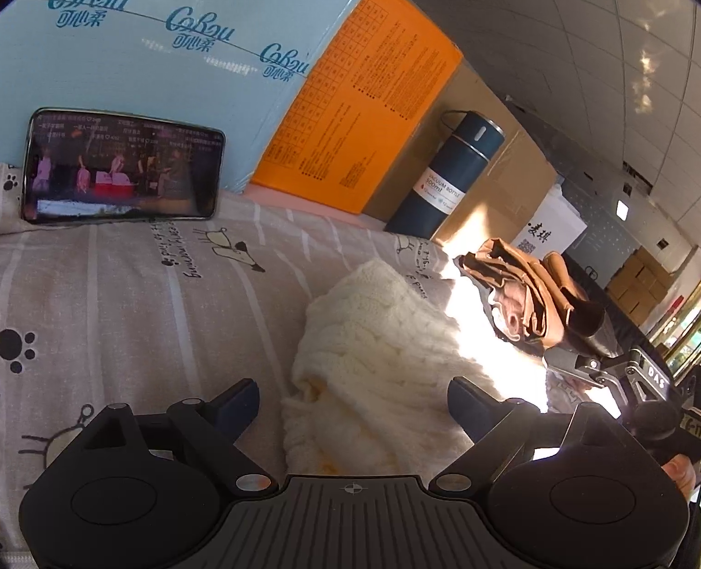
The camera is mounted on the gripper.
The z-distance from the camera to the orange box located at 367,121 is 38.3 cm.
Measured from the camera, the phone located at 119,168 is 17.9 cm away.
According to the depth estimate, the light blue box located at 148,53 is 15.3 cm from the camera.
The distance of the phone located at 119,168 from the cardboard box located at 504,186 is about 60.2 cm.
